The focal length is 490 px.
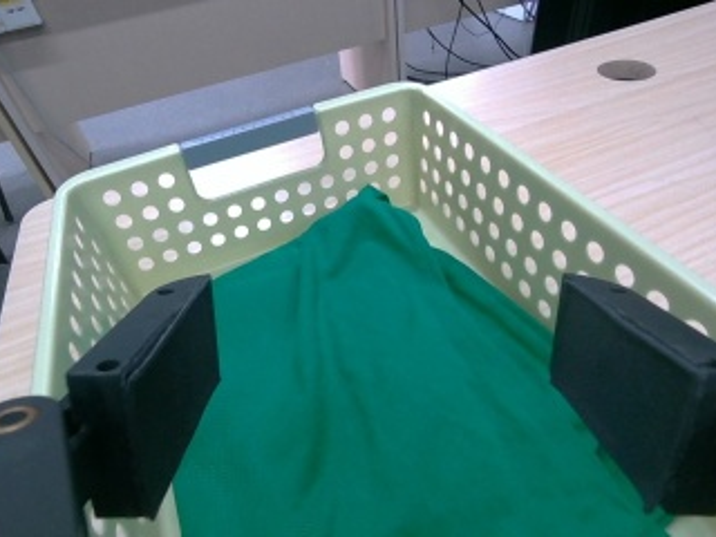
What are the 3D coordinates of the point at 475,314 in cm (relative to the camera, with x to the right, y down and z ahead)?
(6.0, 2.3, 24.9)

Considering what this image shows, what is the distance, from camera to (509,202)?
23.4cm

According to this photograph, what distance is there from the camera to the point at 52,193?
4.923 feet

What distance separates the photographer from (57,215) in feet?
0.731

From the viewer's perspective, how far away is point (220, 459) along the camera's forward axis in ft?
0.652

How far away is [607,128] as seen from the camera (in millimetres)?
388

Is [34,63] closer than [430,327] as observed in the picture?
No

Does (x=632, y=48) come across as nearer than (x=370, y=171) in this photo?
No

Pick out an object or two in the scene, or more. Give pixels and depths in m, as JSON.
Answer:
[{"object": "cloth", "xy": [365, 278], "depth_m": 0.251}]

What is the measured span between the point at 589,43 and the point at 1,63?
4.722ft

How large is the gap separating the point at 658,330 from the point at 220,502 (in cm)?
16.9

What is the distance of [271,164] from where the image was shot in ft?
1.328

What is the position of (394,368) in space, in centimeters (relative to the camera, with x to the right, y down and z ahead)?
(1.7, 4.5, 22.1)

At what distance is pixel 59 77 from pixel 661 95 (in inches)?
58.26

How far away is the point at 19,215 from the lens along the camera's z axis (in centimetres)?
166.3

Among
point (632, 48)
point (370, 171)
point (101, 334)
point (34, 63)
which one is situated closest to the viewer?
point (101, 334)

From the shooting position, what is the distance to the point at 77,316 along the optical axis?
195 mm
